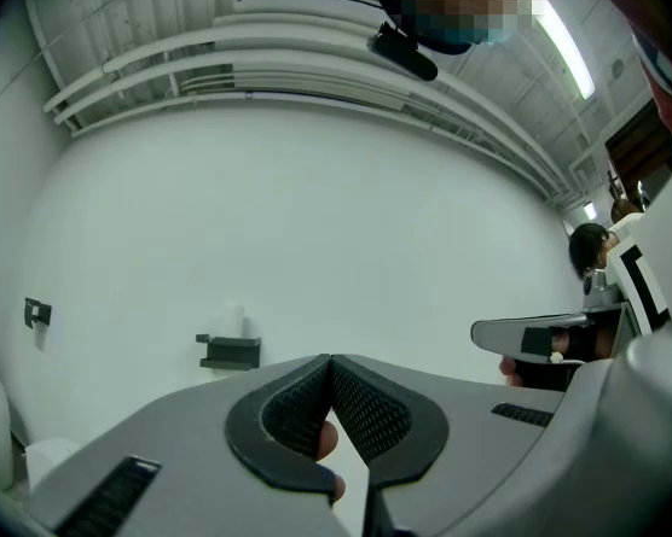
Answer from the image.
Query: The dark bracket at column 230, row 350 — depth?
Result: 45.1 cm.
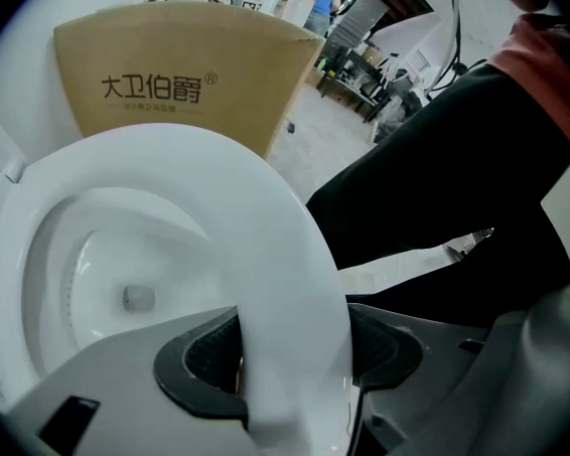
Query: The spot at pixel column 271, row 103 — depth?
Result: 34.7 cm.
